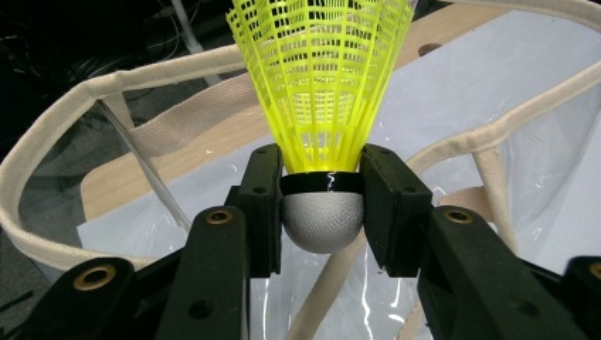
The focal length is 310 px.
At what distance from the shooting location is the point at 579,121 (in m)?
0.364

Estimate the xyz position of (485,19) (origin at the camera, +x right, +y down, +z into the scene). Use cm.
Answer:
(31.3, -25.6, 51.7)

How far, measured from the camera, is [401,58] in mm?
483

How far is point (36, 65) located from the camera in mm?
1295

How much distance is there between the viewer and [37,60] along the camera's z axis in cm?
134.3

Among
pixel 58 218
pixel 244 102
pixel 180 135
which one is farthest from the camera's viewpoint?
pixel 58 218

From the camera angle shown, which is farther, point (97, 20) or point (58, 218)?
point (97, 20)

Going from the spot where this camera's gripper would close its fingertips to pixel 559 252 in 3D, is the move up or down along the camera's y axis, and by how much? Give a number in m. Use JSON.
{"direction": "down", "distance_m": 0.069}

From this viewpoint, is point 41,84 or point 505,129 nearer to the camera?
point 505,129

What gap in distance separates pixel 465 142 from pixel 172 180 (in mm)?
324

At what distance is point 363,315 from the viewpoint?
26.7cm

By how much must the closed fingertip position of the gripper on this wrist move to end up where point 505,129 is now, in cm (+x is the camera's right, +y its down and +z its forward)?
(8.1, -2.5, 2.2)

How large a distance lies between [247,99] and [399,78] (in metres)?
0.280

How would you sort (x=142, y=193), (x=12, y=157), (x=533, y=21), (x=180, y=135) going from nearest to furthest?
(x=12, y=157) → (x=180, y=135) → (x=142, y=193) → (x=533, y=21)

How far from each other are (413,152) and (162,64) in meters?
0.288

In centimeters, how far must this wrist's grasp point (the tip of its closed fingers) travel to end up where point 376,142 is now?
26.9

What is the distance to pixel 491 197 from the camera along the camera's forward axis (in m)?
0.146

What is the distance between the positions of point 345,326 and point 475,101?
0.318 metres

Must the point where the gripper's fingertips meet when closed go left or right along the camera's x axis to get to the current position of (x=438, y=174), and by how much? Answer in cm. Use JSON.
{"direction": "right", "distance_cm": 14.2}

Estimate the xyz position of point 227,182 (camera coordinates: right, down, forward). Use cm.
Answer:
(-8.5, 1.4, 35.8)

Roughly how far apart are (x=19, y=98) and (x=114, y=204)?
118.4 cm

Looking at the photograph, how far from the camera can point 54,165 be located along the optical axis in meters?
1.254

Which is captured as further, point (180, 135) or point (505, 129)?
point (180, 135)

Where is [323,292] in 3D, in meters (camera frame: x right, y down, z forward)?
(0.008, 0.042, 0.106)

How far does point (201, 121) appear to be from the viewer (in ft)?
0.656

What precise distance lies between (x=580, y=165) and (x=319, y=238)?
386mm

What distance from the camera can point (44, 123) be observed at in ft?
0.430
